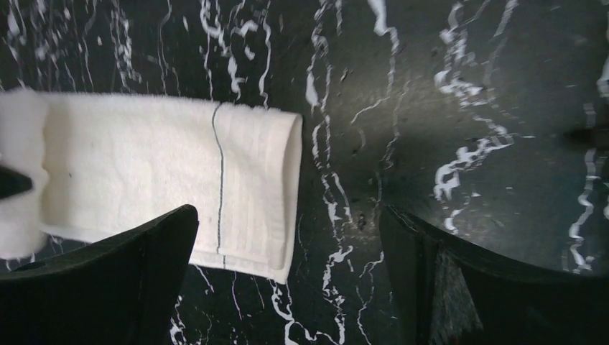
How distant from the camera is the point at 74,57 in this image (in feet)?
1.048

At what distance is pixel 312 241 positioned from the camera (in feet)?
0.892

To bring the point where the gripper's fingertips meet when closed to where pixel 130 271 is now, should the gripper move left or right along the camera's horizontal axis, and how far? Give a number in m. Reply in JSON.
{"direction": "left", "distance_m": 0.042}

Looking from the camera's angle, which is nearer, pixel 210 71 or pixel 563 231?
pixel 563 231

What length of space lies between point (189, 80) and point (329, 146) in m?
0.144

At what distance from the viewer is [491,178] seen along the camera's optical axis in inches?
8.83

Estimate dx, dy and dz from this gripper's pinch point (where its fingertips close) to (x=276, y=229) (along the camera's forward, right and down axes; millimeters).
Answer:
(128, -17, 31)

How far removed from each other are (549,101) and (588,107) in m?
0.022

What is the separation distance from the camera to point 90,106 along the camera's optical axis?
0.322 metres

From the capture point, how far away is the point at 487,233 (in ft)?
0.755

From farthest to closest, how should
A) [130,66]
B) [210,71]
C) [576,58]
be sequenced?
[130,66]
[210,71]
[576,58]

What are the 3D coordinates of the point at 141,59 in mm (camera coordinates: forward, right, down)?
(296, -157, -112)

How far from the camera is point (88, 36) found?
0.311 metres

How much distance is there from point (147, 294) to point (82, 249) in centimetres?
2.4

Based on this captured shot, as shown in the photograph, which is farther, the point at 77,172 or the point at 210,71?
the point at 77,172

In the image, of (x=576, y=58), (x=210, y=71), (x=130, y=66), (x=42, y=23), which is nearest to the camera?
(x=576, y=58)

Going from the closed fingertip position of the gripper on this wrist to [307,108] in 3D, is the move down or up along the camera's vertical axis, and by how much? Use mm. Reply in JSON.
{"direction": "up", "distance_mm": 72}

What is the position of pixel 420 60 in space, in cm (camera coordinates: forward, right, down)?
(22.7, 8.5, -8.5)

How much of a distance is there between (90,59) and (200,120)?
0.472ft

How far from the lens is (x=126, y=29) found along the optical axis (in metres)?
0.296

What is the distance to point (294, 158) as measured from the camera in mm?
266

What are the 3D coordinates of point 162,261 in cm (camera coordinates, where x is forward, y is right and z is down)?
(11.0, -5.0, 3.1)

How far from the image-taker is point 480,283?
0.067 m

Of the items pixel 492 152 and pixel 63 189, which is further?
pixel 63 189

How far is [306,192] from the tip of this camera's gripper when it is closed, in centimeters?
11.8

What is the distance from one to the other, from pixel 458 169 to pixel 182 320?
0.305m

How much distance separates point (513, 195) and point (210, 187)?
0.818 ft
